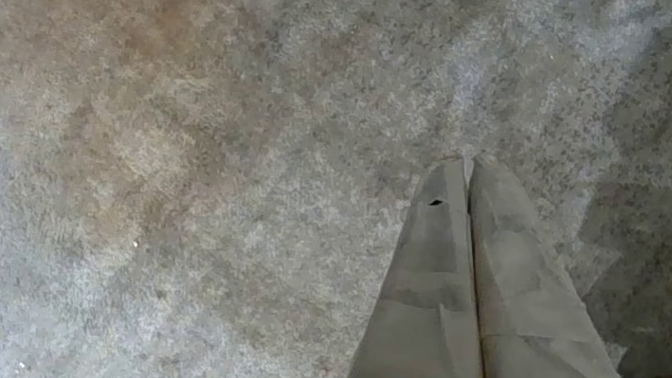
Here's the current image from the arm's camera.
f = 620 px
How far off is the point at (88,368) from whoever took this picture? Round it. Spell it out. Fifty-seven centimetres.
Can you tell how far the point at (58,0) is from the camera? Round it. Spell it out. Fifty centimetres.
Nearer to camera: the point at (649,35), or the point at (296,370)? The point at (649,35).
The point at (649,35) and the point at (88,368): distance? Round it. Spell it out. Fifty-five centimetres.
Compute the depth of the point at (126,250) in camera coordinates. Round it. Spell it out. Fifty-four centimetres.
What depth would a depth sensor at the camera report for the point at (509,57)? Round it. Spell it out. Forty-five centimetres.
